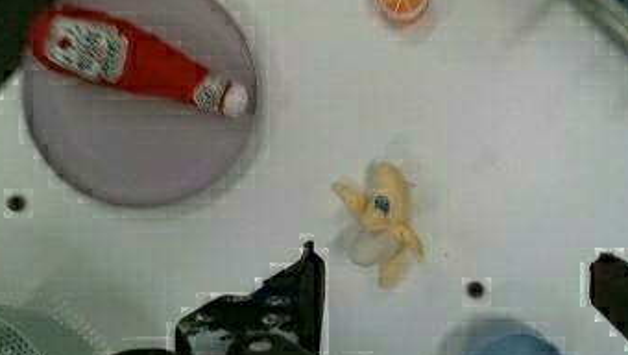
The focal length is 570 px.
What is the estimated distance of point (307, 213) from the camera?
1.885ft

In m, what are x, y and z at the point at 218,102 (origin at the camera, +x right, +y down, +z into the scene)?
(-0.086, -0.068, 0.524)

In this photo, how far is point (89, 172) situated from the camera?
562 mm

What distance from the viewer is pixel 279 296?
0.126 metres

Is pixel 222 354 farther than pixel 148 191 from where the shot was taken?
No

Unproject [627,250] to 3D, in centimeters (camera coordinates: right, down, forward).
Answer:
(32.2, 7.5, 57.3)

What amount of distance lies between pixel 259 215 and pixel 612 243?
1.187 feet

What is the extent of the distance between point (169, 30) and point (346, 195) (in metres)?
0.234

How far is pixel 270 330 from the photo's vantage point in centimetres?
11.6

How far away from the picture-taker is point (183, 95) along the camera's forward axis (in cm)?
51.9

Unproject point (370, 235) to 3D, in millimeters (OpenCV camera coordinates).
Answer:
(55, 57, 552)

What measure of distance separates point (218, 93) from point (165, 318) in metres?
0.229

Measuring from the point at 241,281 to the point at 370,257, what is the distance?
13.1 cm

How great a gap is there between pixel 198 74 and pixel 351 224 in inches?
8.04

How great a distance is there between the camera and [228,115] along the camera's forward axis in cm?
54.1

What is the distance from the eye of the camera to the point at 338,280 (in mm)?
568

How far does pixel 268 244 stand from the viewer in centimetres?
57.5

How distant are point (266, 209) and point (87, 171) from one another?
0.573 ft

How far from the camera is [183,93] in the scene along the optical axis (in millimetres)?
517

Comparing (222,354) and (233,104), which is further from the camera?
(233,104)
